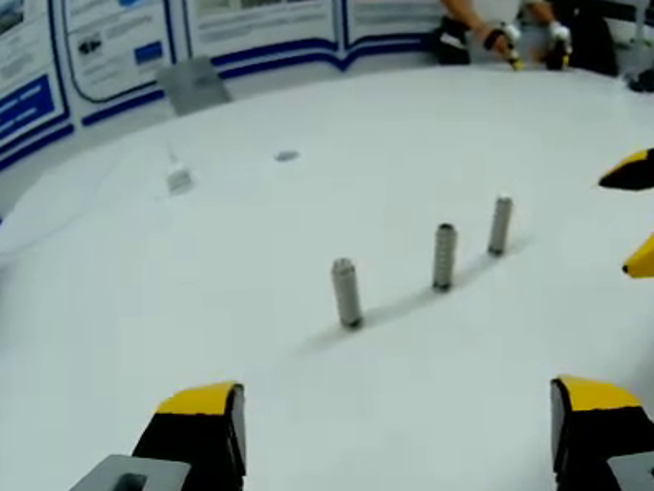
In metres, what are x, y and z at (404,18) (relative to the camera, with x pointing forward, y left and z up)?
(2.099, -0.499, 1.637)

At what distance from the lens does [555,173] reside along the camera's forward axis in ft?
1.292

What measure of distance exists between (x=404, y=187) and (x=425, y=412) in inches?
11.21

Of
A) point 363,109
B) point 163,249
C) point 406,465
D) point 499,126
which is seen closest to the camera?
point 406,465

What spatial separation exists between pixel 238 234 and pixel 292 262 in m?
0.087

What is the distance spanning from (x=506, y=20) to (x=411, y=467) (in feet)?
5.549

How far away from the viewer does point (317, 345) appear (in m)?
0.243

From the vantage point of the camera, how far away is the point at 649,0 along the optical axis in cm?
130.5

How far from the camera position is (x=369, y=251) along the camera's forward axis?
1.052 feet

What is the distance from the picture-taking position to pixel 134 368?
24.0cm

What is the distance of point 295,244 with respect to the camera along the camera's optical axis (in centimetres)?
34.5

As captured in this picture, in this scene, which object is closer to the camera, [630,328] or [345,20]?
[630,328]

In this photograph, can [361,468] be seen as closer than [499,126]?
Yes

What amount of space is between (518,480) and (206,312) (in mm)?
258

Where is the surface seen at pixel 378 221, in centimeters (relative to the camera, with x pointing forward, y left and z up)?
(35.8, -5.3, 2.5)

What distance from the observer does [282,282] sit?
0.303m

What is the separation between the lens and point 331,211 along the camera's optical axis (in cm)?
38.7

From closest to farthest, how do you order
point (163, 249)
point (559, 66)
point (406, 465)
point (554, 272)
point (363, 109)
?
point (406, 465) → point (554, 272) → point (163, 249) → point (363, 109) → point (559, 66)

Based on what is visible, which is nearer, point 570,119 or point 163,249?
point 163,249

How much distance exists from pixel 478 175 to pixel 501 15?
51.23 inches

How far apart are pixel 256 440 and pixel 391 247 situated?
0.675 feet

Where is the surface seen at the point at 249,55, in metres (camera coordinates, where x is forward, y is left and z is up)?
(1.908, 0.526, 1.154)

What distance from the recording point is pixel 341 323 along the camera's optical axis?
0.840ft
